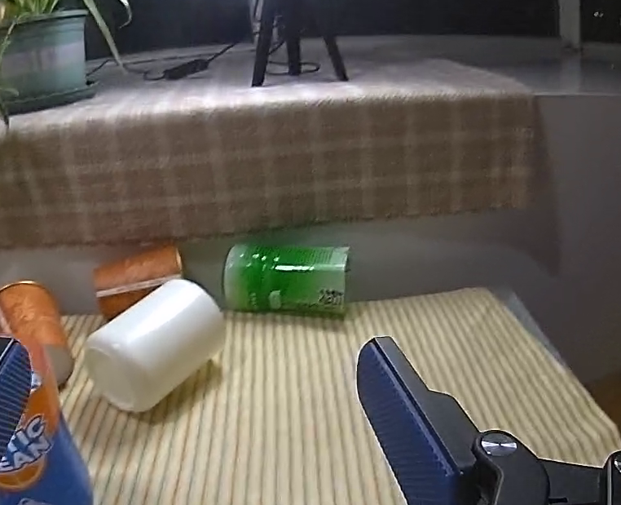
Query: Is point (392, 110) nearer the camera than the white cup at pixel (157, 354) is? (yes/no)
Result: No
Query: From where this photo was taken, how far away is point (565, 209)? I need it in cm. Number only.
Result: 53.6
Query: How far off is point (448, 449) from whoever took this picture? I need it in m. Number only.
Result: 0.082
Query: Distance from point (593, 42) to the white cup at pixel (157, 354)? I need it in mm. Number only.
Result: 1446
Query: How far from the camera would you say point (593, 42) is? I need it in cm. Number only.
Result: 120.1
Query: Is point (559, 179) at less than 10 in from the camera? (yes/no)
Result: No
